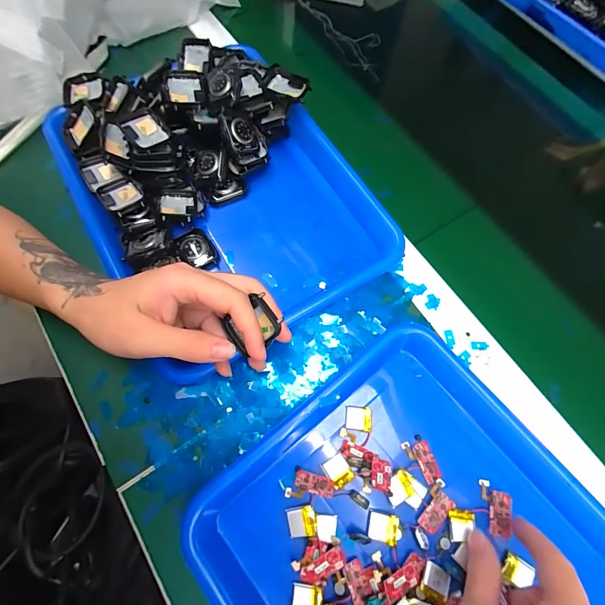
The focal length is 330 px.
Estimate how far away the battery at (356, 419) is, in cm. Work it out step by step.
Edge pixels: (345, 419), (372, 419)
True size: about 2.3 cm
Size in the image = 372 - 345 = 27 px
Distance = focal length * true size / size in the image = 330 * 2.3 / 27 = 28.1 cm
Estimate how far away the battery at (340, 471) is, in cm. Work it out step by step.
Edge pixels: (329, 458), (347, 483)
True size: about 2.5 cm
Size in the image = sqrt((347 - 329)^2 + (483 - 458)^2) = 31 px
Distance = focal length * true size / size in the image = 330 * 2.5 / 31 = 26.6 cm
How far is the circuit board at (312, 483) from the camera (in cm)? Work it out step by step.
Edge pixels: (294, 480), (335, 490)
True size: about 3.3 cm
Size in the image = sqrt((335 - 294)^2 + (490 - 480)^2) = 42 px
Distance = focal length * true size / size in the image = 330 * 3.3 / 42 = 25.9 cm
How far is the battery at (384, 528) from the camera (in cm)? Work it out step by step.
Edge pixels: (391, 514), (391, 546)
True size: about 2.4 cm
Size in the image = 546 - 514 = 32 px
Distance = focal length * true size / size in the image = 330 * 2.4 / 32 = 24.8 cm
